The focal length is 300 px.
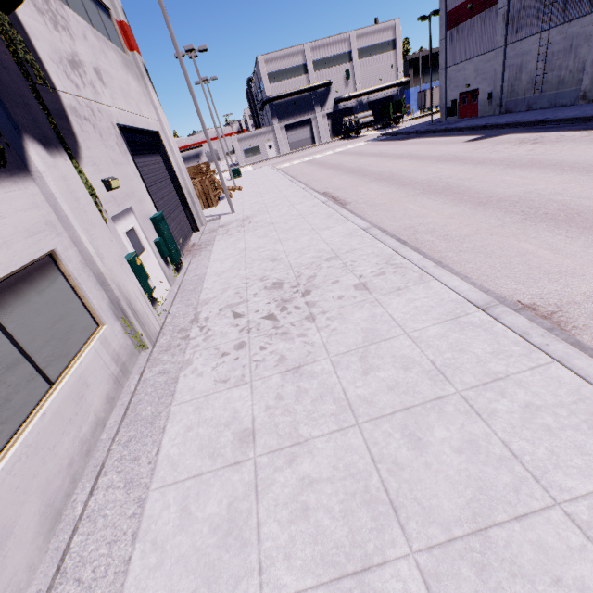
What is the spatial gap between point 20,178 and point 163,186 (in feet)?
28.1

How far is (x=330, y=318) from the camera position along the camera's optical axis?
17.9 ft

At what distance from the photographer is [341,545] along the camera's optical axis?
8.27 feet

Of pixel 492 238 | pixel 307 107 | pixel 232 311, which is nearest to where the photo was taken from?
pixel 232 311

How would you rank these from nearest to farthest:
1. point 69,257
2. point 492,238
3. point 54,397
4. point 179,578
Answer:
point 179,578 → point 54,397 → point 69,257 → point 492,238

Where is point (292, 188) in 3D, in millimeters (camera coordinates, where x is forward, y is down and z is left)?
(18922, -6889, 266)

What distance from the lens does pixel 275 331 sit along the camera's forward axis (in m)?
5.52

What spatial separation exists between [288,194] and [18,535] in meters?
17.0

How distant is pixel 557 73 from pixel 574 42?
1.82m

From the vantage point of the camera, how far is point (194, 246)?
1273 cm

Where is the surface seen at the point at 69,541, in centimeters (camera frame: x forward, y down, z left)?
(321, 265, 245)

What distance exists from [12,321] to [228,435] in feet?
9.96

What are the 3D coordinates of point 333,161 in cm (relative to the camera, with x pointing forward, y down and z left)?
(2822, -1283, -348)

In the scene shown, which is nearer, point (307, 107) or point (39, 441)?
point (39, 441)

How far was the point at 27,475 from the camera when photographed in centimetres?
319

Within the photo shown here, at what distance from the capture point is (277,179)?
2475cm

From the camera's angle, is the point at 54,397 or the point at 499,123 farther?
the point at 499,123

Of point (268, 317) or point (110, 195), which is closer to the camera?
point (268, 317)

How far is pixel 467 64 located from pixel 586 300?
34.9m

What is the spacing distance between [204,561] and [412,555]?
1805 millimetres

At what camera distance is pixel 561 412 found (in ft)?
9.91

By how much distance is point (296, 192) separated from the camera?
1747cm

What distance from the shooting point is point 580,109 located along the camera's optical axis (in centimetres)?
1828
